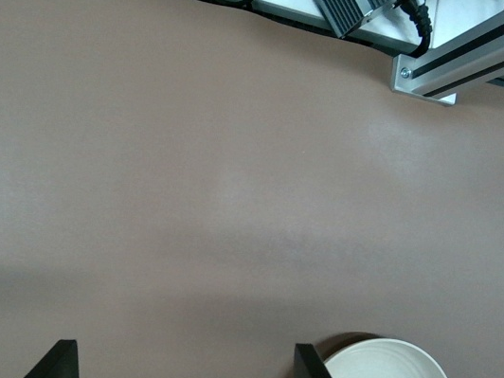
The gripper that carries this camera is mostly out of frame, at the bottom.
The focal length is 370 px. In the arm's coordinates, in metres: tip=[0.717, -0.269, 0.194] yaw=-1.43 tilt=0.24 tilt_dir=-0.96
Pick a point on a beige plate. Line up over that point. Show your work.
Beige plate: at (387, 369)
Where the gripper would land: (156, 290)
Error right in the picture: about 0.248 m
Error up in the picture: about -0.098 m
Picture right, in the arm's axes = (cos(yaw), sin(yaw)) = (cos(-1.43), sin(-1.43)) = (0.140, -0.990)
Picture up, in the arm's axes = (-sin(yaw), cos(yaw)) = (0.990, 0.140)
Move = error right * picture right + error up * picture up = 0.248 * (0.140, -0.990) + (-0.098) * (0.990, 0.140) = (-0.062, -0.259) m
New position = tip + move = (0.717, -0.269) + (-0.062, -0.259) = (0.655, -0.528) m
Distance to move = sqrt((-0.062)^2 + (-0.259)^2) = 0.266 m
Lined up already (within 0.02 m)? 0.266 >= 0.02, so no
